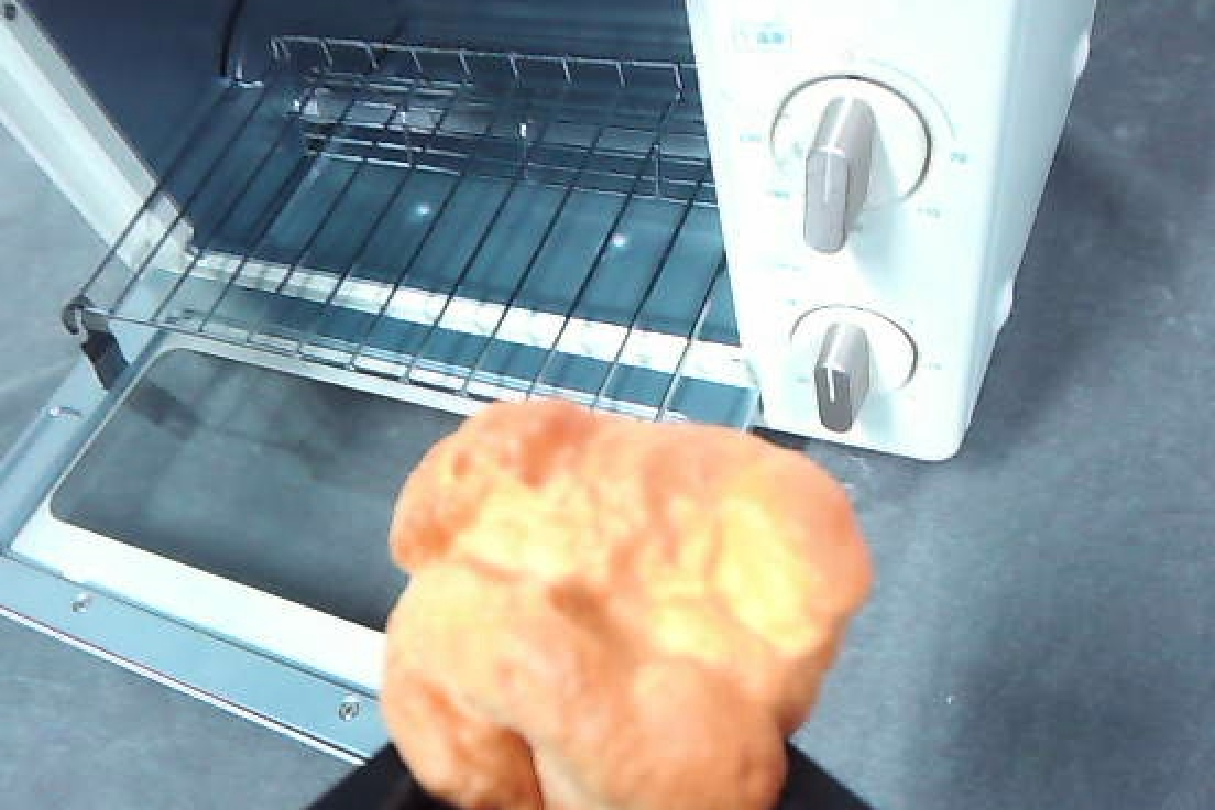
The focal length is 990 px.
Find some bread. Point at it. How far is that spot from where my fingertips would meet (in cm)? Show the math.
Where the fingertips would meet: at (588, 746), depth ~ 12.3 cm
Bread: at (635, 593), depth ~ 9.8 cm
Ahead = object depth - fingertip depth = 9.8 - 12.3 = -2.5 cm
Right of the fingertips ~ 0.4 cm
Down from the fingertips ~ -2.1 cm
Straight-line distance = sqrt(ahead**2 + right**2 + down**2) = sqrt((-2.5)**2 + 0.4**2 + (-2.1)**2) = 3.3 cm
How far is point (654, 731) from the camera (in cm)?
9.1
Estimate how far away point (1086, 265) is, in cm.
38.7
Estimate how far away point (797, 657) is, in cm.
9.7
